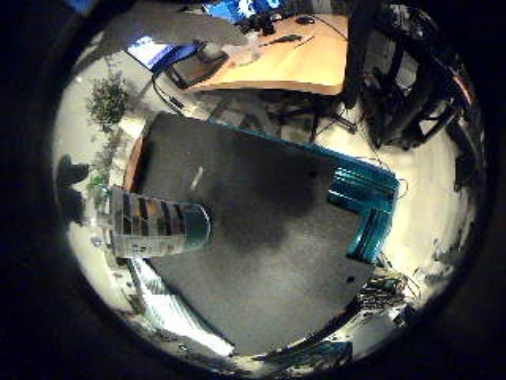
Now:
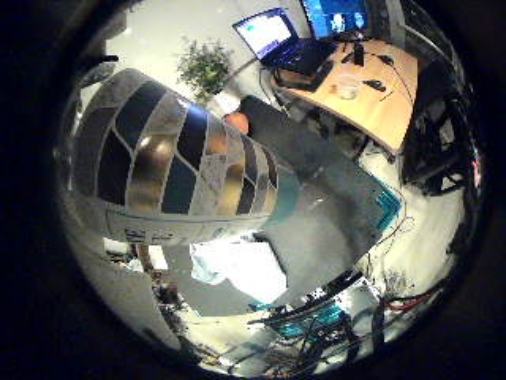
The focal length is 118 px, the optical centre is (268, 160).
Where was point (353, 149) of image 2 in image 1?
[305, 135]
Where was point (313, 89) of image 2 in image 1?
[212, 75]
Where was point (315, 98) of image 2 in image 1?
[212, 82]
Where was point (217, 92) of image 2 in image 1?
[118, 120]
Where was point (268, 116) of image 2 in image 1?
[163, 126]
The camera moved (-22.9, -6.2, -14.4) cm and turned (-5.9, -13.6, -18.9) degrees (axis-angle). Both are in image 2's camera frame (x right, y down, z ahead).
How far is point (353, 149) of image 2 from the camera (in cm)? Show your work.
Match in image 1: (305, 135)
Lens distortion: too large to triangulate
Depth by eye ~ 102.1 cm
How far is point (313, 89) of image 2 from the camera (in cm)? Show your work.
Match in image 1: (212, 75)
Lens distortion: too large to triangulate
Depth by eye ~ 49.0 cm
